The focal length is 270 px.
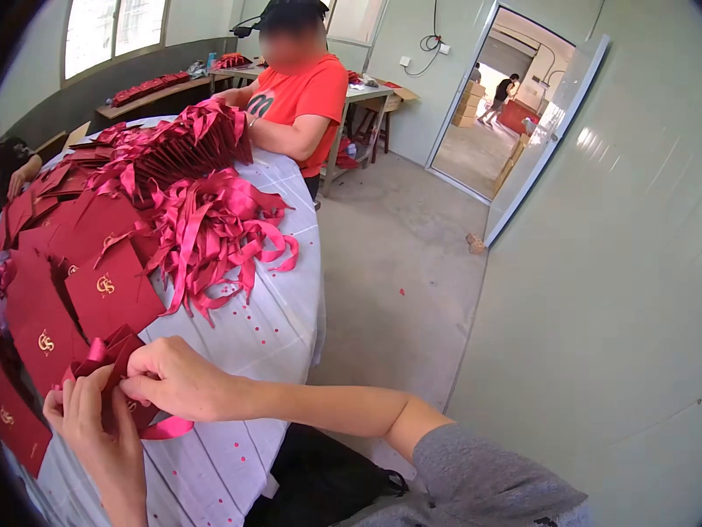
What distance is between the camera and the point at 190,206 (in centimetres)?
36.7

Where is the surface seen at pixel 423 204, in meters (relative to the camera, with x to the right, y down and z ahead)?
(0.626, -0.513, 2.253)

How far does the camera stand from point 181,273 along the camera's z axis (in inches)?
13.41

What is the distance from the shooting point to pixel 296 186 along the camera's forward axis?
0.576 metres

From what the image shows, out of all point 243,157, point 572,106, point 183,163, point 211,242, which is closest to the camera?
point 211,242

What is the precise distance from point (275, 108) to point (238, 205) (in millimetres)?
463

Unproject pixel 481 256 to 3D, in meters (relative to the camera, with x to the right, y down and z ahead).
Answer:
(0.995, -0.056, 1.904)

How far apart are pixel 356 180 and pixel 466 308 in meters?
1.423

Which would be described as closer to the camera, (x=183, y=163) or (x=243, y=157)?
(x=183, y=163)

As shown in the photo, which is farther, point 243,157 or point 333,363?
point 333,363

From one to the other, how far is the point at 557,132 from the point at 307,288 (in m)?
1.820

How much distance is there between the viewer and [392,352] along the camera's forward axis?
123.2 centimetres

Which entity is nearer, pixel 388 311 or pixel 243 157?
pixel 243 157

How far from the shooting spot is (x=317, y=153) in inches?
34.06

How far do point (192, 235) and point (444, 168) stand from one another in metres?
3.029

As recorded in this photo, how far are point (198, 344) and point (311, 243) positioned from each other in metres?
0.254

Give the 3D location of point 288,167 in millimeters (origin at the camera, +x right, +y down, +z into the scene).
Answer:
(-153, -228, 610)

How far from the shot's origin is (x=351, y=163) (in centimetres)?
205.6

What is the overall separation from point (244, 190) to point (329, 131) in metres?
0.498

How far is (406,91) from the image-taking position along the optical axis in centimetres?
201.4

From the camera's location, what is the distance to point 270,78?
735 mm

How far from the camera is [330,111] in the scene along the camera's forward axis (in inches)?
25.37

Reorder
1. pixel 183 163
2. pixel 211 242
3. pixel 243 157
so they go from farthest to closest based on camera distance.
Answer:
pixel 243 157
pixel 183 163
pixel 211 242
